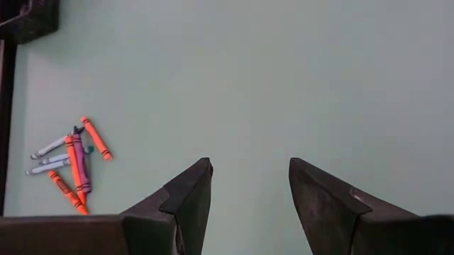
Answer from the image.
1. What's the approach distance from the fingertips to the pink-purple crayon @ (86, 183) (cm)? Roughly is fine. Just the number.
15
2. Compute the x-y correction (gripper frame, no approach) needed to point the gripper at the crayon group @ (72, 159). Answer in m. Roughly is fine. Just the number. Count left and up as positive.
(+0.21, -0.08)
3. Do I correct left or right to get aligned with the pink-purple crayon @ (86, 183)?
left
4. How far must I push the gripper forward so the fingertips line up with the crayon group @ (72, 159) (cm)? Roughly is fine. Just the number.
17
